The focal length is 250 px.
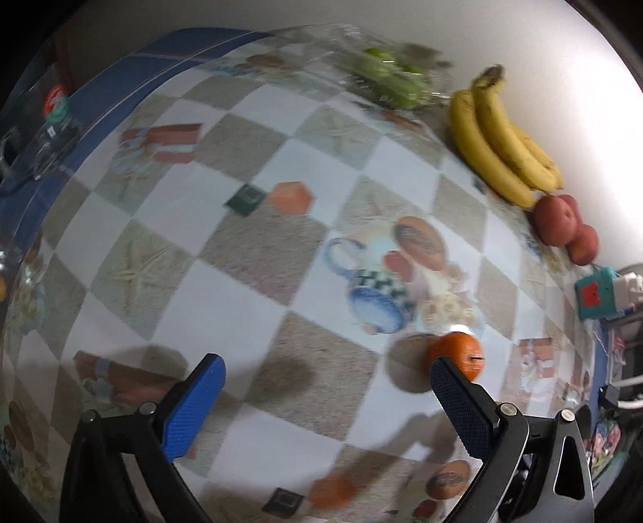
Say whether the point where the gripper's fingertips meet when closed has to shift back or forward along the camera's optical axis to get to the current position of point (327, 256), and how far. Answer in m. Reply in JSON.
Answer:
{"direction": "forward", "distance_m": 0.029}

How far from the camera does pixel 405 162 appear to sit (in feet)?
0.661

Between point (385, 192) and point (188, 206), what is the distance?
0.488 ft

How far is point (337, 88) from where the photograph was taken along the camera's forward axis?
8.63 inches

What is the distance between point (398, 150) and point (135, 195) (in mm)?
231

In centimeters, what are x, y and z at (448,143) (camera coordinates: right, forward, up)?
(14.9, 23.9, 16.9)

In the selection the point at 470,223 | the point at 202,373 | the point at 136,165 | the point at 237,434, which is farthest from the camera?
the point at 470,223

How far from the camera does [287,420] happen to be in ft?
0.416

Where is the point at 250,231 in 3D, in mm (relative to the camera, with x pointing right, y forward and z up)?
(-48, 152, 33)

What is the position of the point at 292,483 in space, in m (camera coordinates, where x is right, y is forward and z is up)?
(-0.020, 0.114, -0.123)

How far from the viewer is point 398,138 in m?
0.210

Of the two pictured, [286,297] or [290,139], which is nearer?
[286,297]

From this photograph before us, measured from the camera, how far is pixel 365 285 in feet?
0.528

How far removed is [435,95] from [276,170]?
0.688ft

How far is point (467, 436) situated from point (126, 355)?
18.2 centimetres

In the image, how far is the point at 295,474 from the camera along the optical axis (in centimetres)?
11.7

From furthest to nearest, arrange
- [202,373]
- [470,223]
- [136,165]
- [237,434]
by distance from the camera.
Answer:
1. [470,223]
2. [136,165]
3. [237,434]
4. [202,373]

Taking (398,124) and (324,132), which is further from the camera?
(398,124)

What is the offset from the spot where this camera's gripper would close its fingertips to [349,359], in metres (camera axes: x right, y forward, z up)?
(0.015, 0.015, -0.012)

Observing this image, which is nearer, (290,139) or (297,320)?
(297,320)

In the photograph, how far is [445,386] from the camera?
0.309 ft

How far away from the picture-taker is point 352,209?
6.85 inches

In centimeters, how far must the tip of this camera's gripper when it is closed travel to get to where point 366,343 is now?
3.4

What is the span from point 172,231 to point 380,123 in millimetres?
217

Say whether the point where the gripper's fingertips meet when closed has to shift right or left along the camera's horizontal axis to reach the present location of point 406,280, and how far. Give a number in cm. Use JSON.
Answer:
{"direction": "right", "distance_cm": 5.8}

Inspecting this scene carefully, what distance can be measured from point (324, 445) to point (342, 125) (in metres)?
0.255

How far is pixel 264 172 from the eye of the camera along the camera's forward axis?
0.165 meters
